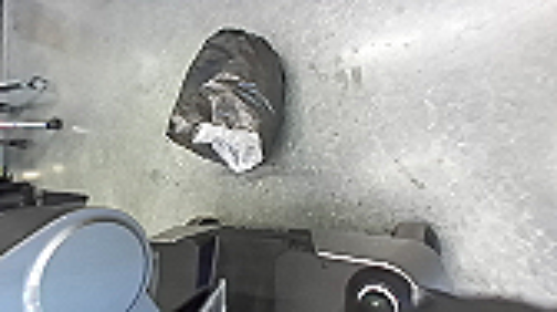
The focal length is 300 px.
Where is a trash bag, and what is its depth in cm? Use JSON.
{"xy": [227, 114], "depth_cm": 68.2}
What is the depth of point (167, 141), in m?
1.114
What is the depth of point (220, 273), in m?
0.633
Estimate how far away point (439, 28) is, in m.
0.644
